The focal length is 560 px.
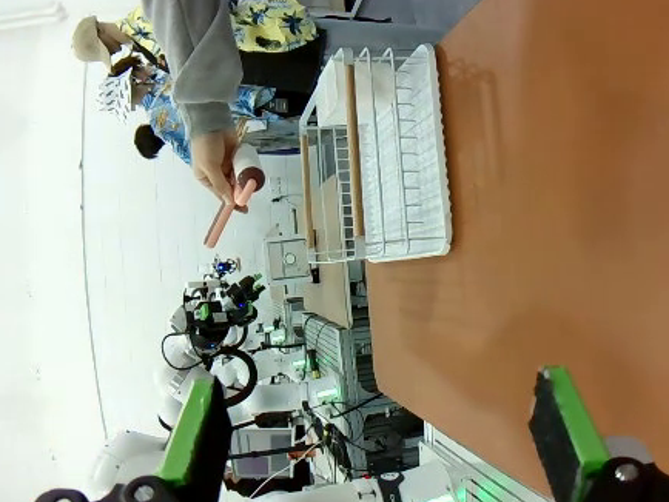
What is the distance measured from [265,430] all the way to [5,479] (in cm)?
226.7

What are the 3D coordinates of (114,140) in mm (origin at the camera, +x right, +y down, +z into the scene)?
(-1608, -791, 3804)

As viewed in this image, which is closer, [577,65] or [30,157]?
[577,65]

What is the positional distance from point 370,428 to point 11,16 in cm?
393.1

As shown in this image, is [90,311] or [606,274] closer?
[606,274]

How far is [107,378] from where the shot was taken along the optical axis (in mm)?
3681

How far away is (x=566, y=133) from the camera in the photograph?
517 mm

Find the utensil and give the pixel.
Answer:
(227, 210)

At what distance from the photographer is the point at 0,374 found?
347.6 centimetres

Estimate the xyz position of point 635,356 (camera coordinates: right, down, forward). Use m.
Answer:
(0.260, 0.093, 0.429)

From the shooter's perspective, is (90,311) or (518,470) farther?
(90,311)

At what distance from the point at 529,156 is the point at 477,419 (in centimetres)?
39.4

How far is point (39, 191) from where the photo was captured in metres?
3.643

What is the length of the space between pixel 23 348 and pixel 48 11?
250.2cm

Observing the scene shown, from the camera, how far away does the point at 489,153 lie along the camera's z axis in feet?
2.256

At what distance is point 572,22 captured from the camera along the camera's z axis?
0.482 metres

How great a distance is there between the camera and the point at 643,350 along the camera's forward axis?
41.9 centimetres

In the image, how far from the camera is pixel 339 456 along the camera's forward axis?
2.229 metres
